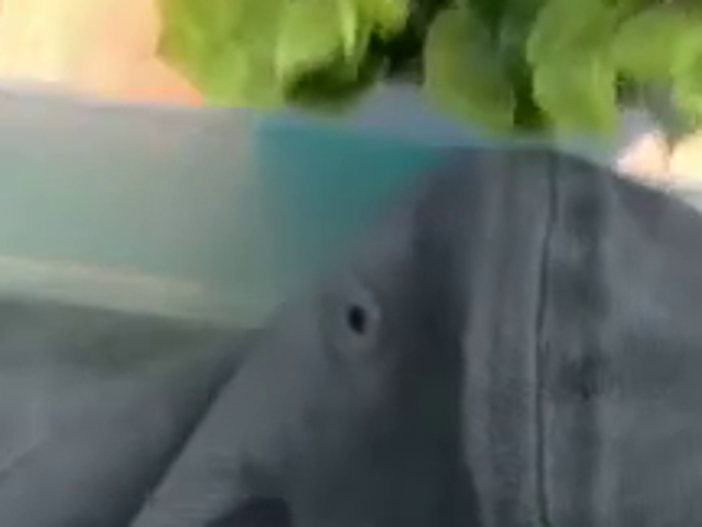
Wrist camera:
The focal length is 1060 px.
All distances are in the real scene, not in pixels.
Euclidean point 563,515–point 651,50 - 6.0 centimeters
nearer item, point 151,291 vs point 537,174 - Point 537,174
farther target (point 60,164, point 651,50) - Point 60,164
lens-to-point 86,11 distance - 23.3 centimeters
true distance point 60,164 to point 508,463 - 14.9 centimeters
point 563,515 range from camera - 9.6 centimeters
camera depth of point 508,463 - 9.8 centimeters
